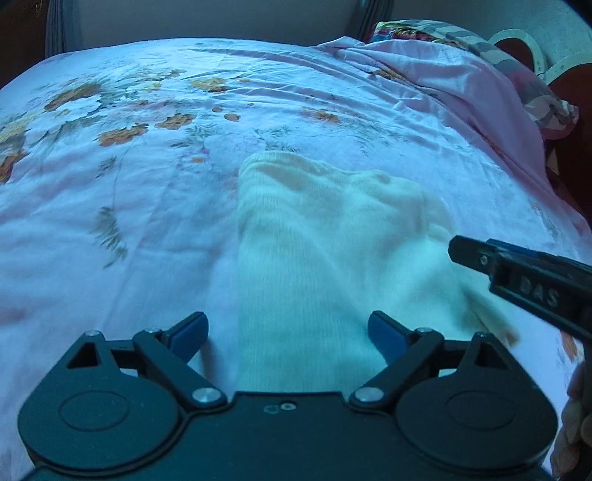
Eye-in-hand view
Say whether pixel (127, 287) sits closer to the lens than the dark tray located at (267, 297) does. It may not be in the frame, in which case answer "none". none
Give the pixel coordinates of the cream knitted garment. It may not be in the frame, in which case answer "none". (325, 241)
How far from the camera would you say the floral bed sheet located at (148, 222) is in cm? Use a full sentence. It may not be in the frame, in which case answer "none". The floral bed sheet located at (148, 222) sits 18.2 cm from the camera.
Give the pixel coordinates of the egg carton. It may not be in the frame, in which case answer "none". none
